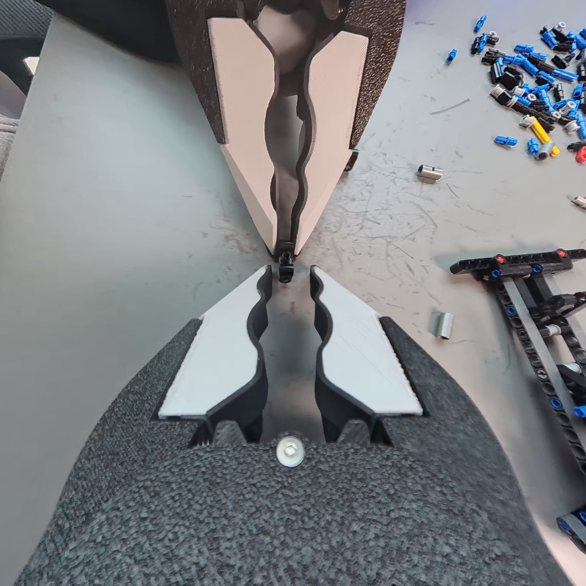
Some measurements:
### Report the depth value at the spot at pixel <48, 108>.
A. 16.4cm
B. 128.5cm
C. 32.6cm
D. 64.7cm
A

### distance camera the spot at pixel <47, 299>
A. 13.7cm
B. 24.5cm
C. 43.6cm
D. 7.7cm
A

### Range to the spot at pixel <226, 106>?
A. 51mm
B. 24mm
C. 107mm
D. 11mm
C

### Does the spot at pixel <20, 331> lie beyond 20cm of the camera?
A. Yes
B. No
B

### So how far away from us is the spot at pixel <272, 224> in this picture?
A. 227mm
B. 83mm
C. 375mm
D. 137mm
D

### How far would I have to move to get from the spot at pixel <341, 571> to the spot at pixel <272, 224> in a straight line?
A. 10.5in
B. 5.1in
B

